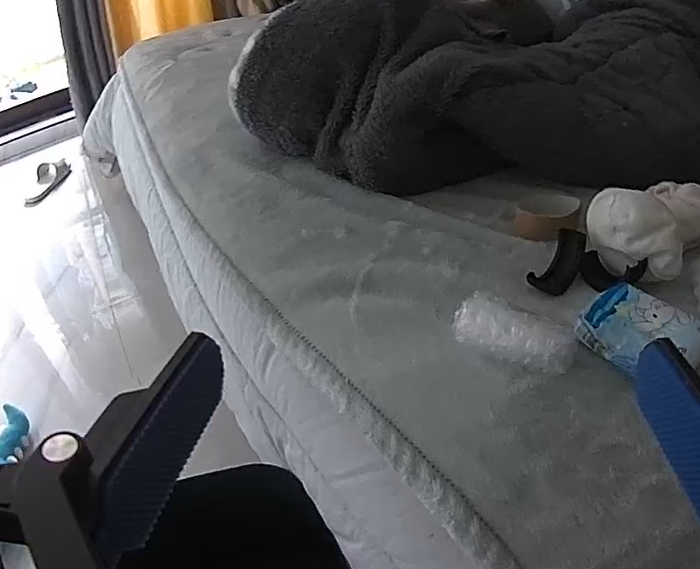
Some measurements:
- Could you check which is nearer to the camera, the spot at (630,434) or the spot at (266,448)? Reply in plain English.
- the spot at (630,434)
- What depth would a depth sensor at the camera report for the spot at (323,271)? I need it in metres. Round it. Reply in plain English.
- I'd say 0.38 m.
- Next, the distance between the spot at (234,35) and the spot at (630,434). I need it in metres. Round it. Reply in plain English.
- The distance is about 1.06 m.
- Of the spot at (348,509) and the spot at (234,35), which sits deeper in the scene? Reply in plain English.
- That would be the spot at (234,35).
- Is it the spot at (295,7) or the spot at (67,239) that's farther from the camera? Reply in plain English.
- I'd go with the spot at (67,239).
